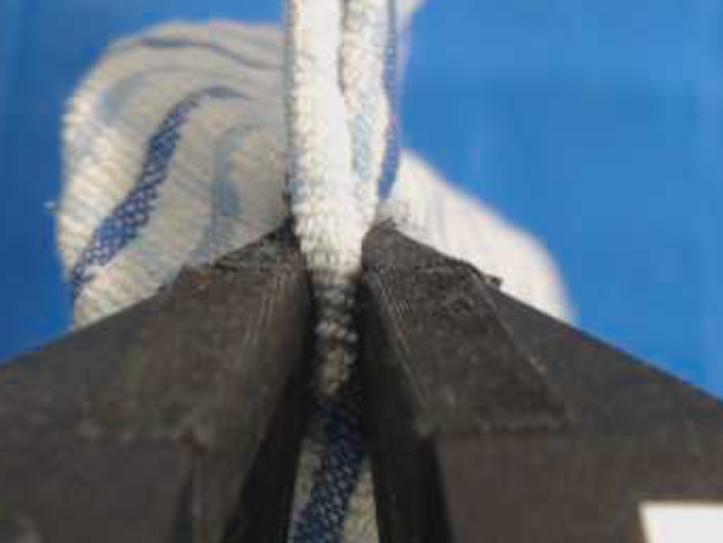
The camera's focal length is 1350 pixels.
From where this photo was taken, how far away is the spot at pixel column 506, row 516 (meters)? 0.079 m.
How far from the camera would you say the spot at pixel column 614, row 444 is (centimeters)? 8.6 cm.
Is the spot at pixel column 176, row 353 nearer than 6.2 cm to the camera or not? No.
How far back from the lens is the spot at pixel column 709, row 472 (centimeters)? 8.2 cm.
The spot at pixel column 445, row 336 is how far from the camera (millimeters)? 110 mm.
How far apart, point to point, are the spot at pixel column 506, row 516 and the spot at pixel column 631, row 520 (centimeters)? 0.7 cm.
